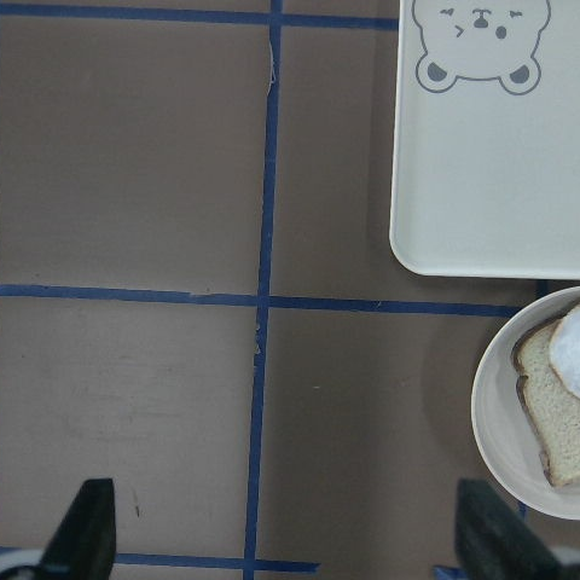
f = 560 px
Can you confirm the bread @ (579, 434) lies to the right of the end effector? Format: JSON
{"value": true}
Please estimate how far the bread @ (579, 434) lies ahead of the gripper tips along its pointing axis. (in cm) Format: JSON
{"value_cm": 30.6}
